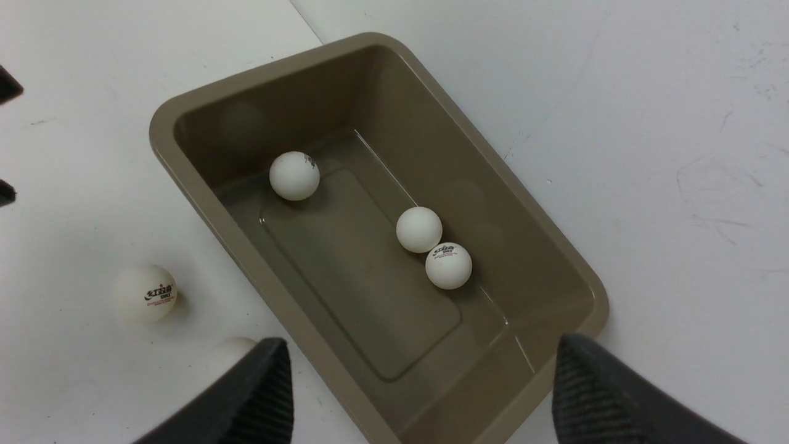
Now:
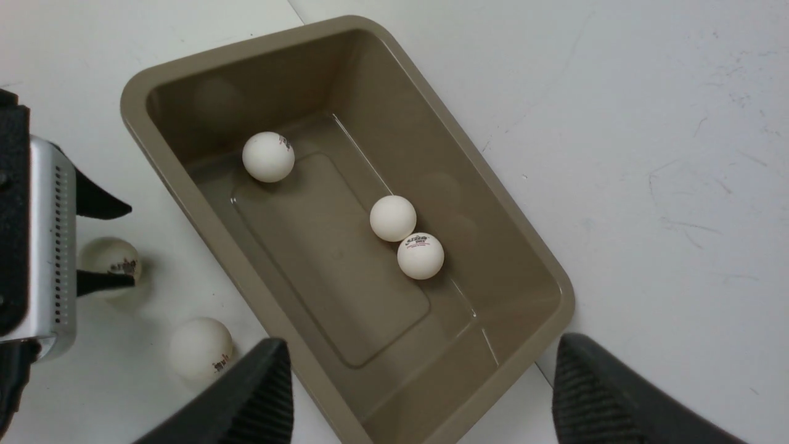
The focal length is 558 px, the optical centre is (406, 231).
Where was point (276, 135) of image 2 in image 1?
[301, 154]
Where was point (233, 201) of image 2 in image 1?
[262, 221]
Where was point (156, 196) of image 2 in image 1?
[188, 220]
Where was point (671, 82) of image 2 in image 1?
[694, 77]
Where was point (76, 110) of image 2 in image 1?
[108, 141]
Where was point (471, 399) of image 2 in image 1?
[508, 408]
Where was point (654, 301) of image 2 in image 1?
[690, 300]
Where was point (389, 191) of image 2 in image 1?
[414, 203]
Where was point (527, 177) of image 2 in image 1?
[552, 182]
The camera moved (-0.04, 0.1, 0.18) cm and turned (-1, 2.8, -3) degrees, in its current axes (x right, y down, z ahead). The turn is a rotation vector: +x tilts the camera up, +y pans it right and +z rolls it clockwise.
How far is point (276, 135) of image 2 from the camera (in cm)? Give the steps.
Match in image 1: (301, 154)
Lens distortion: small
With the camera's turn undone = (301, 154) rotated by (1, -2.8, 3) degrees = (277, 137)
Disparity in y = 137 - 135 = 2 px, too small to triangulate
Estimated depth ≈ 44.5 cm
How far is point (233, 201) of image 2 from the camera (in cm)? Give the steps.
Match in image 1: (262, 221)
Lens distortion: small
With the camera's turn undone = (262, 221) rotated by (1, -2.8, 3) degrees = (233, 203)
Disparity in y = 203 - 201 = 2 px, too small to triangulate
Estimated depth ≈ 44.4 cm
